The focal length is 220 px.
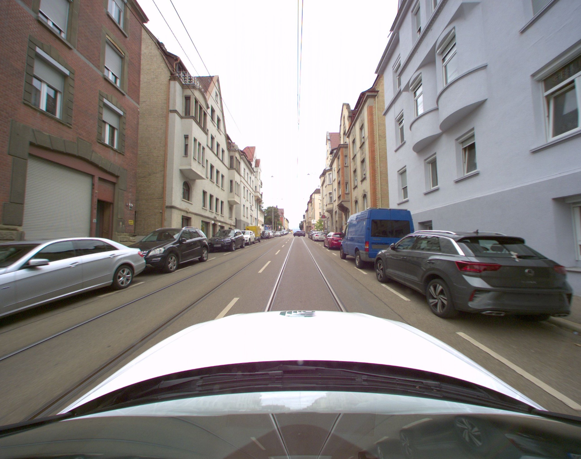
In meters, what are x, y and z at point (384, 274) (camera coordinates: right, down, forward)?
(2.61, 1.31, 6.28)

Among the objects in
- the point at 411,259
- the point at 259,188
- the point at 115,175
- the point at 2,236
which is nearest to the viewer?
the point at 411,259

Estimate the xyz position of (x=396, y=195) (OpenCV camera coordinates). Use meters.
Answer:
(6.17, -1.93, 13.19)

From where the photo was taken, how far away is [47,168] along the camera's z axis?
8.00 metres

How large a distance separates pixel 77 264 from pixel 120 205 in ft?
25.1

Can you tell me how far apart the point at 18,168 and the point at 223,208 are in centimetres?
1990

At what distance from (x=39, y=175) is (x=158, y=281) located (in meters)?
6.15

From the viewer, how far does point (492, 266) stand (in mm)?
3369

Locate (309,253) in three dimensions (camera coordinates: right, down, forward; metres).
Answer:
(1.00, 1.64, 14.25)

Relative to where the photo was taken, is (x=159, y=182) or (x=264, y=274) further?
(x=159, y=182)

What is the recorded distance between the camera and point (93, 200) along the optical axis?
970 cm

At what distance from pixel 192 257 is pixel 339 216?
968 inches

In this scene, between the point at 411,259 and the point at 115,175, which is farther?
the point at 115,175

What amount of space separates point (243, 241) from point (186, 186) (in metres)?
7.54

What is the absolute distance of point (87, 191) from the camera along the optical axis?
375 inches

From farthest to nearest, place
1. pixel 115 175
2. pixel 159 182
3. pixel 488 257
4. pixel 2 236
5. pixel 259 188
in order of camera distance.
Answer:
pixel 259 188 → pixel 159 182 → pixel 115 175 → pixel 2 236 → pixel 488 257

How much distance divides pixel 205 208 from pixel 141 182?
652cm

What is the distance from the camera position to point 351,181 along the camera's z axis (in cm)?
2372

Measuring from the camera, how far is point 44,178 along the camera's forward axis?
311 inches

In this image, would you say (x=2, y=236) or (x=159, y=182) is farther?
(x=159, y=182)

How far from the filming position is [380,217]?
815 cm

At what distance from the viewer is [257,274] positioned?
7.55 metres

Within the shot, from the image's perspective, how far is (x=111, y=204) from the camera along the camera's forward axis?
10.8 meters
